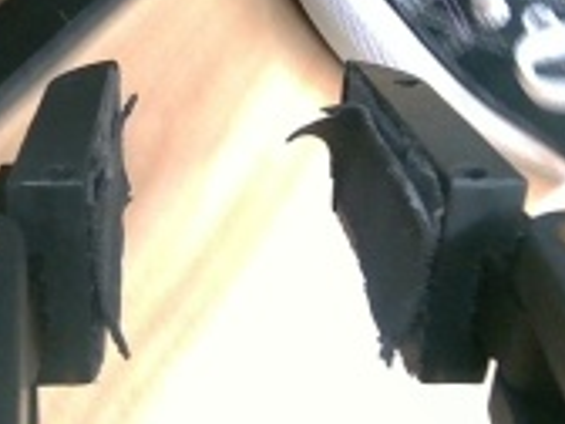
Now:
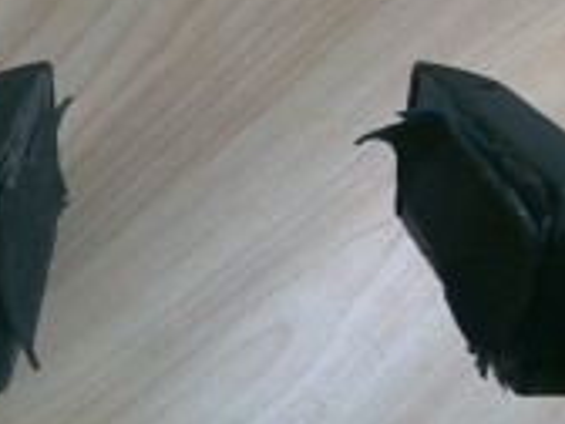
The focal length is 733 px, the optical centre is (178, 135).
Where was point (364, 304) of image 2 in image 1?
out of view
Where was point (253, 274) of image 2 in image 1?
out of view
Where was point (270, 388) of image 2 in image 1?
out of view
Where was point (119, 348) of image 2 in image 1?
out of view
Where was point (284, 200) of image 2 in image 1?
out of view
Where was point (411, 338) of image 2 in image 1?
out of view
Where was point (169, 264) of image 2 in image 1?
out of view
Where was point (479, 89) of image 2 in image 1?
on the gripper
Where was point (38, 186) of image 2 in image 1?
on the gripper
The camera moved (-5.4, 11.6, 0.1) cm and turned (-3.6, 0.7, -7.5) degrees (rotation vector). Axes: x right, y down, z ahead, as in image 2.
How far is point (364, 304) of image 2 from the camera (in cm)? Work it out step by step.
Match in image 1: out of view, so can't triangulate
Estimated depth ≈ 19.9 cm
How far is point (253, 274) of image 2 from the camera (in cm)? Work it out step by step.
Match in image 1: out of view, so can't triangulate
Estimated depth ≈ 19.6 cm
